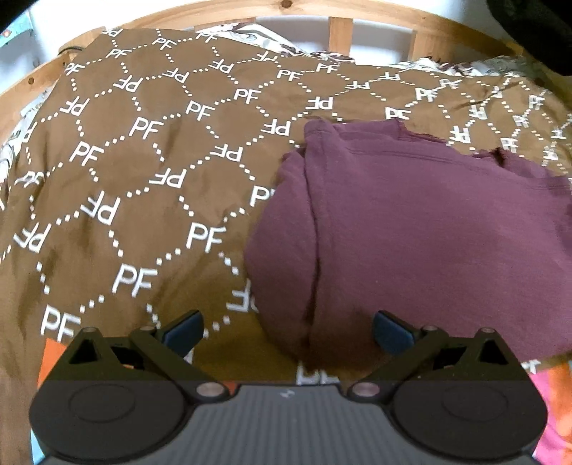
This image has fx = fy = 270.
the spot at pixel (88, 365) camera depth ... 57mm.
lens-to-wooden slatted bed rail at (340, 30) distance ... 377mm.
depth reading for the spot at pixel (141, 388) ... 54mm.
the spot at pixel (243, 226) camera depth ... 225mm.
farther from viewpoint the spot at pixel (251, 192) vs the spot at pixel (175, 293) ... The spot at pixel (251, 192).
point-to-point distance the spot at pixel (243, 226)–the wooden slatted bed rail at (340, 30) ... 449mm.
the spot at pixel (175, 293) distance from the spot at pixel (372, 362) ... 148mm.
